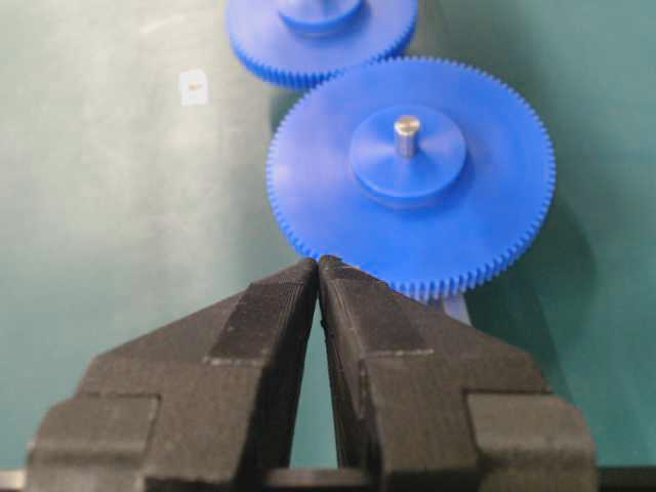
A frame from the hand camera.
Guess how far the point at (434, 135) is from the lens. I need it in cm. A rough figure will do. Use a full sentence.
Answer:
The camera sees the point at (434, 135) at a depth of 34 centimetres.
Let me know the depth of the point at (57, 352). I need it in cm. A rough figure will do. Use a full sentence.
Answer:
The depth of the point at (57, 352) is 37 centimetres.
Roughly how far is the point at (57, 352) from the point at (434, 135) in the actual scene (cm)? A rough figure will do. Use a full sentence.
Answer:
A straight line from the point at (57, 352) to the point at (434, 135) would be 24 centimetres long.
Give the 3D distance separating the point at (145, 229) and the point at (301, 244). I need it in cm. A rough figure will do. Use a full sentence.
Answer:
The Euclidean distance from the point at (145, 229) to the point at (301, 244) measures 13 centimetres.
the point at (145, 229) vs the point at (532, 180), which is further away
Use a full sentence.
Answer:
Depth comparison of the point at (145, 229) and the point at (532, 180): the farther is the point at (145, 229).
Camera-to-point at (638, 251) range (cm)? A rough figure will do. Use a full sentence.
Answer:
The estimated depth of the point at (638, 251) from the camera is 36 centimetres.
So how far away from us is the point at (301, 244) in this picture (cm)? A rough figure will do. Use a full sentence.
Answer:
The distance between the lens and the point at (301, 244) is 33 centimetres.
